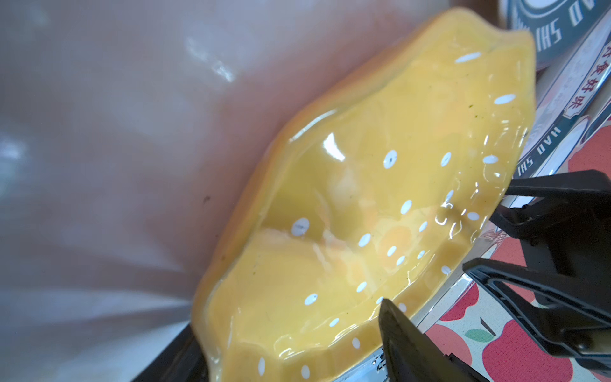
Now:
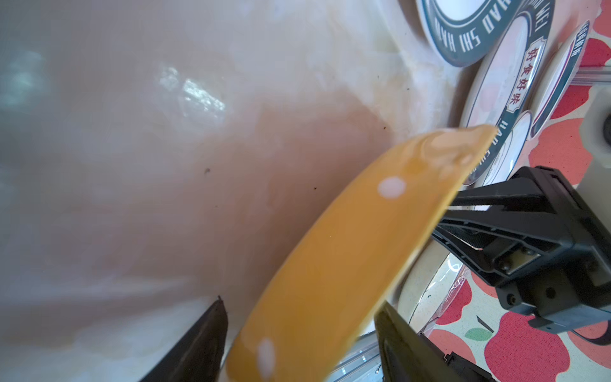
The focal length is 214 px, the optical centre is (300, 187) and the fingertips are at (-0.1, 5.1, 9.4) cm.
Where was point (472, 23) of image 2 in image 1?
[554, 12]
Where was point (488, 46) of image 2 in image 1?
[569, 44]
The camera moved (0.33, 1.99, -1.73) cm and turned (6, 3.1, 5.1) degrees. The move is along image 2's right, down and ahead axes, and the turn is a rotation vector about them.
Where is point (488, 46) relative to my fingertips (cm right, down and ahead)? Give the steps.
In image 1: (569, 44)
Lens distortion: small
With the camera's turn undone = (569, 44) rotated by (-6, -3.1, -5.1) degrees = (515, 62)
Shift in x = 515 - 488 = 27 px
Pixels from centre = 515 - 300 = 215 px
Depth = (focal length * move right - pixels from centre * move ahead) / shift = (214 * 0.33 - 215 * (-1.73)) / 27 = (70.62 - (-371.95)) / 27 = 442.57 / 27 = 16.4 cm
Right of the camera: about 14.5 cm
Down from the camera: about -10.1 cm
From the fingertips = (right, down, depth) - fingertips = (14.5, -10.1, 16.4) - (-0.1, 5.1, 9.4) = (14.6, -15.2, 7.0) cm
Between the fingers? no
